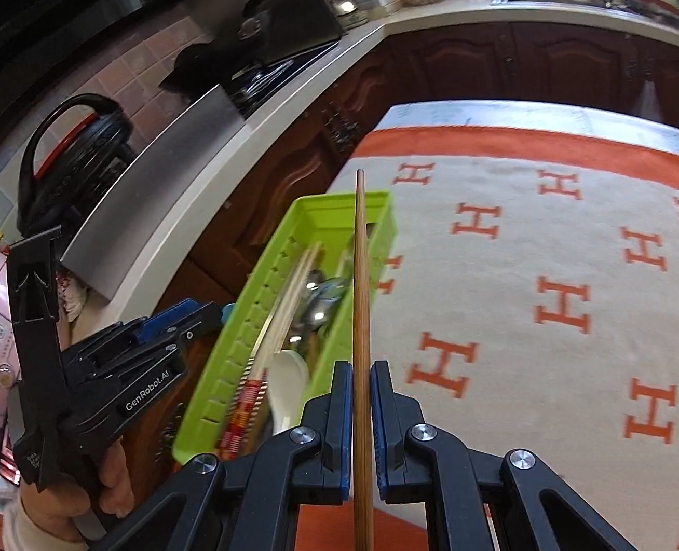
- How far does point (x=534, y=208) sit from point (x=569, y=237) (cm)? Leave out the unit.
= 5.0
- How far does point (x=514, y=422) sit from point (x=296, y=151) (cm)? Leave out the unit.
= 52.5
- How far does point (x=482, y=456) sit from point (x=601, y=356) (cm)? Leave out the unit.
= 18.6
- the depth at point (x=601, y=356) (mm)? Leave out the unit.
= 170
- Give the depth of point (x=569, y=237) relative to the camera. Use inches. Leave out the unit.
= 9.3
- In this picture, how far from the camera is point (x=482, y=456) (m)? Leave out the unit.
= 0.068
